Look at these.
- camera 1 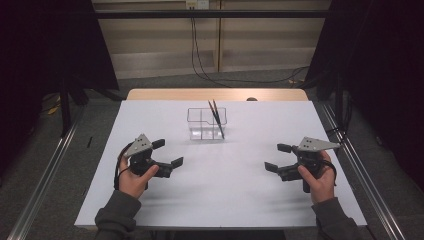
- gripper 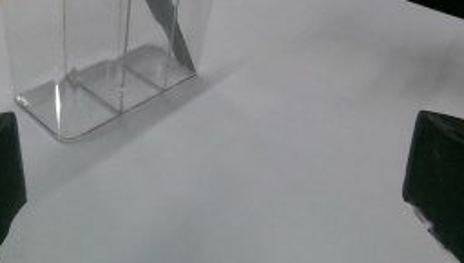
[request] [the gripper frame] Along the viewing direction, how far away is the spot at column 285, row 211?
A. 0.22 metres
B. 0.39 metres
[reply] A
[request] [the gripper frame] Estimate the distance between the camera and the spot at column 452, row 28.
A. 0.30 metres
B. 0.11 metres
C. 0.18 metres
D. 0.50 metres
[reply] D
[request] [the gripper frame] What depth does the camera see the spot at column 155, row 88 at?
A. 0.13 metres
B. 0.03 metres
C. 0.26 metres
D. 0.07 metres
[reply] C
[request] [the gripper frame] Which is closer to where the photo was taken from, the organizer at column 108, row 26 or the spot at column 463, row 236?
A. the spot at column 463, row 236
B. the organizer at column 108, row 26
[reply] A
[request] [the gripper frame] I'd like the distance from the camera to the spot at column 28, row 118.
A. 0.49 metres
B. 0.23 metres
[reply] B
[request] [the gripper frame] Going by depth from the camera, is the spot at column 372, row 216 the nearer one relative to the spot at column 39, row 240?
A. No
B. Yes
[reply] A
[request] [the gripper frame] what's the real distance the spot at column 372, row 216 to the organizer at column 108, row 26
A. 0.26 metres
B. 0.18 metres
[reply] B
